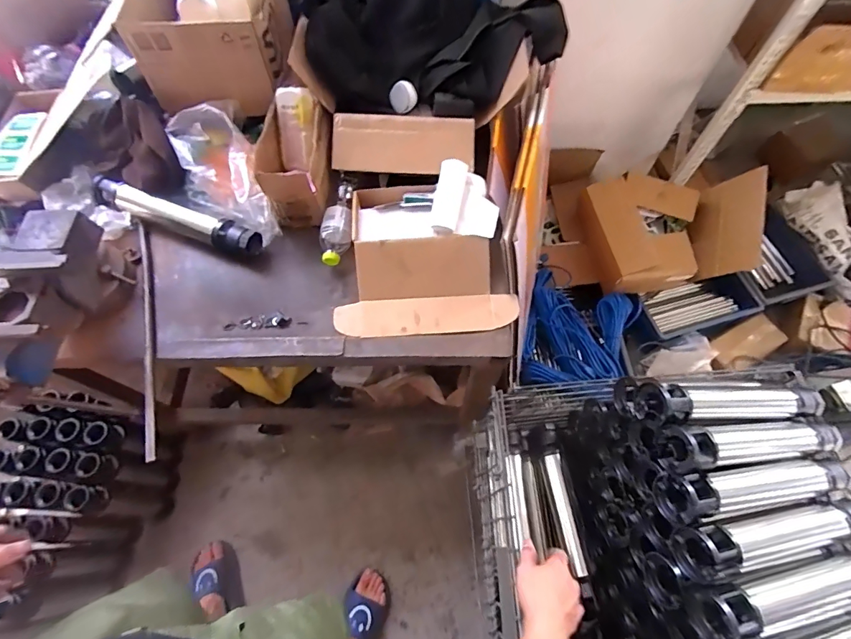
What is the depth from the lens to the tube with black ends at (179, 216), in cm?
88.4
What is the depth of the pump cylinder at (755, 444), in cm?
73.7
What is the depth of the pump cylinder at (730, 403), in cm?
76.9
